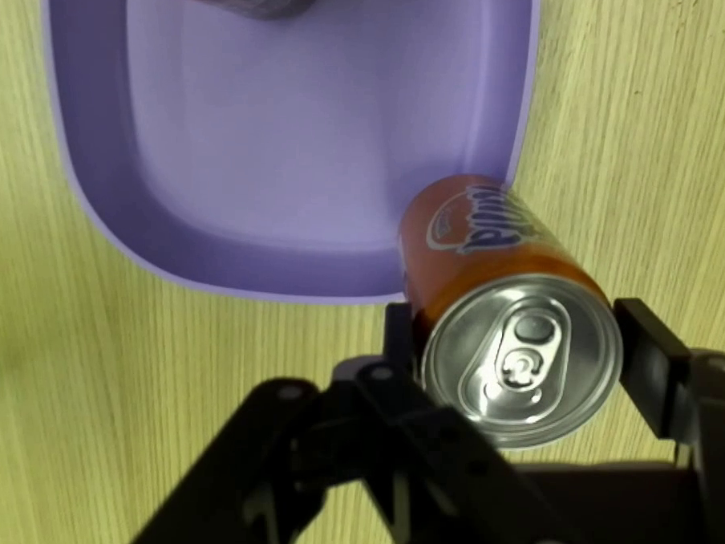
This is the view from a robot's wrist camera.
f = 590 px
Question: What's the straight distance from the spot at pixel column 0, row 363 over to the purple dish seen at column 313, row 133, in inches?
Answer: 8.0

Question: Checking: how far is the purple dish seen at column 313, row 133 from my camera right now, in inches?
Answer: 10.4

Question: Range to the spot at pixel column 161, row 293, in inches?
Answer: 11.7

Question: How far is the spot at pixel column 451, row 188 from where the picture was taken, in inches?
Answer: 8.8

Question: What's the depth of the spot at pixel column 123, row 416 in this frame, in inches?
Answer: 12.8

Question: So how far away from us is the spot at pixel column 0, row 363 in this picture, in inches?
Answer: 12.5

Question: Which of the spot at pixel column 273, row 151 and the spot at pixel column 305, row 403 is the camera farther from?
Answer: spot at pixel column 273, row 151

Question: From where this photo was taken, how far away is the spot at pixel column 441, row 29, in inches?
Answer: 9.7

